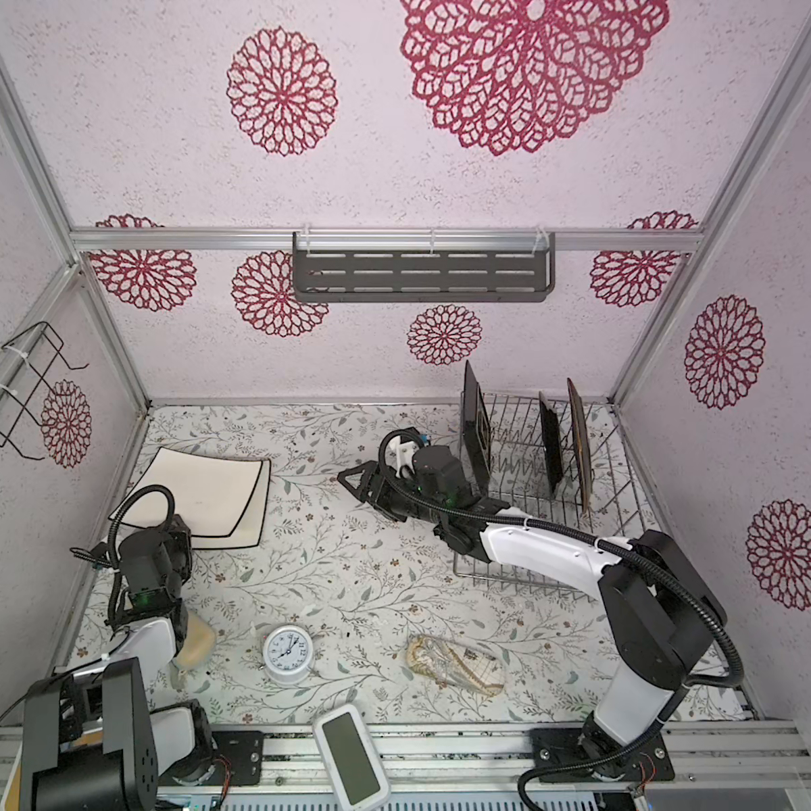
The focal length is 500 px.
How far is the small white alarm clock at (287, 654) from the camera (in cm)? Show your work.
Endpoints: (268, 635), (306, 673)
Real size ≈ 8.8 cm
Size in the image = √((306 − 268)² + (673 − 635)²) = 54 px
Depth = focal length × real size ÷ size in the image = 500 × 8.8 ÷ 54 = 81.5 cm
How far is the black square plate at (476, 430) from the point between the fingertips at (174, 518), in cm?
56.5
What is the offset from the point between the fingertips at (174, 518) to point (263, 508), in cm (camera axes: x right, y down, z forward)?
13.3, -0.2, 13.5
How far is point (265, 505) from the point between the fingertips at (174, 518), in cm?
19.4
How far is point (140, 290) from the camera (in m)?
1.035
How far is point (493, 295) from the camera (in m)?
0.950
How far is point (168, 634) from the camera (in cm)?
63.4
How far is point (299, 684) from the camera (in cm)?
82.7
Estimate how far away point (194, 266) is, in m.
0.999
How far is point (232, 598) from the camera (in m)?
0.926
